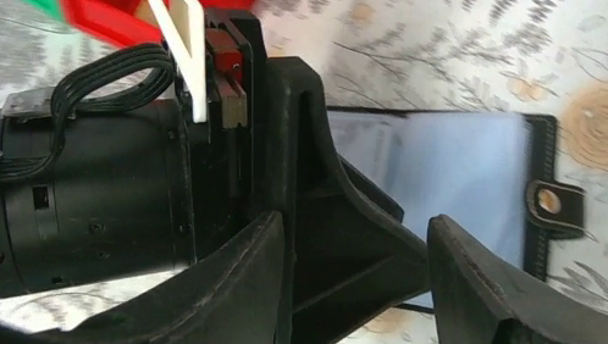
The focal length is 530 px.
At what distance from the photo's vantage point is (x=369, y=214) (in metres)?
0.169

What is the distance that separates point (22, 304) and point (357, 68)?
270 mm

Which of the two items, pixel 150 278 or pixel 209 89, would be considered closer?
pixel 209 89

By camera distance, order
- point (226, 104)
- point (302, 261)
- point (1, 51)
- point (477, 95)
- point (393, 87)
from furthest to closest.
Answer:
1. point (1, 51)
2. point (393, 87)
3. point (477, 95)
4. point (302, 261)
5. point (226, 104)

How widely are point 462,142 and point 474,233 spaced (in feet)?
0.154

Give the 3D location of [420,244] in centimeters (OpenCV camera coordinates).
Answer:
(4.3, 2.6, 19.0)

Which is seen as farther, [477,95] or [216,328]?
[477,95]

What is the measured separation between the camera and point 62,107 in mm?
152

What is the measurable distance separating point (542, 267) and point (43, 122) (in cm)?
20.9

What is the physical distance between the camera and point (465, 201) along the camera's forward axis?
25.1 centimetres

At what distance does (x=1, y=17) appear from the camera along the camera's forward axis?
0.464 meters

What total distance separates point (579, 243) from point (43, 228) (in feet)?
0.708

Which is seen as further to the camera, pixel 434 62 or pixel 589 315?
pixel 434 62

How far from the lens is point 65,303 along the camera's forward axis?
35.5 centimetres

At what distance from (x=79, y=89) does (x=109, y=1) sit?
0.258 meters

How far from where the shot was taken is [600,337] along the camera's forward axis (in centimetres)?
6.1

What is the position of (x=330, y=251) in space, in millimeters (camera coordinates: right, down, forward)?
(9, 26, 172)

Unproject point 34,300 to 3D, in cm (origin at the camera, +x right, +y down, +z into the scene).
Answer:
(-17.5, 8.4, 36.6)

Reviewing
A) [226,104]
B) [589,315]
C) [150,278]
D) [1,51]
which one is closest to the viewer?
[589,315]

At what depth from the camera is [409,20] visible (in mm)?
301

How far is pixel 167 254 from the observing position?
6.42 inches

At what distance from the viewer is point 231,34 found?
0.165 m

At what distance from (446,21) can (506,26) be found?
0.034 meters
